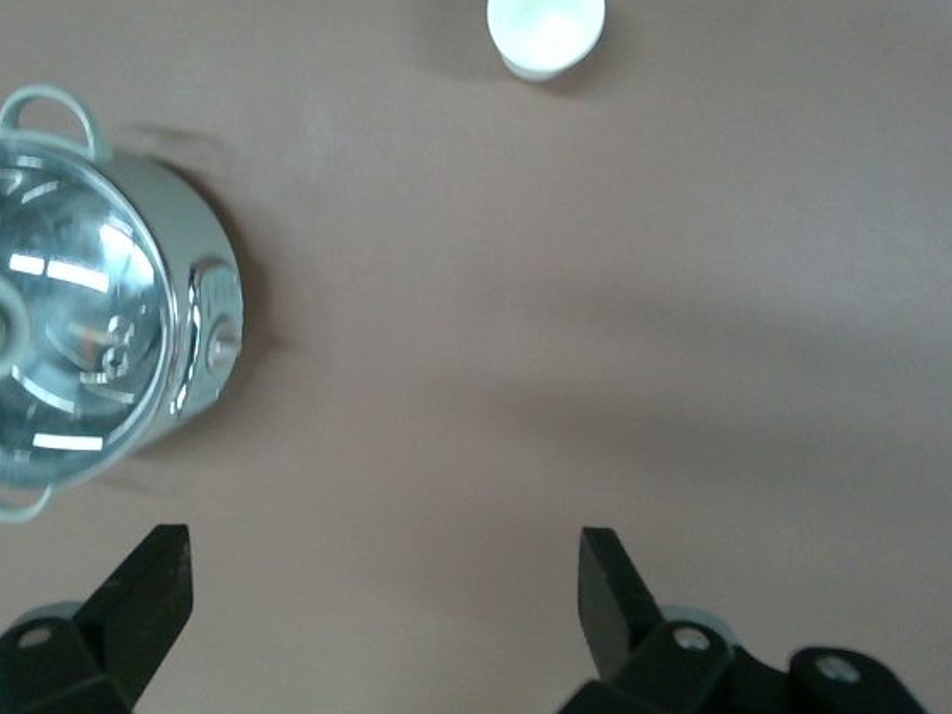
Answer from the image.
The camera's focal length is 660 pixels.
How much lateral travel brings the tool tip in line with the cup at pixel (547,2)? 9.5 centimetres to the right
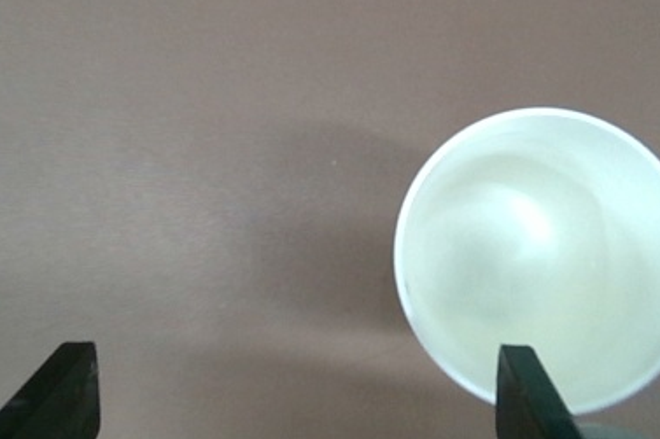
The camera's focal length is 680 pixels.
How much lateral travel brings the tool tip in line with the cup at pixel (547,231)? 8.6 centimetres to the right
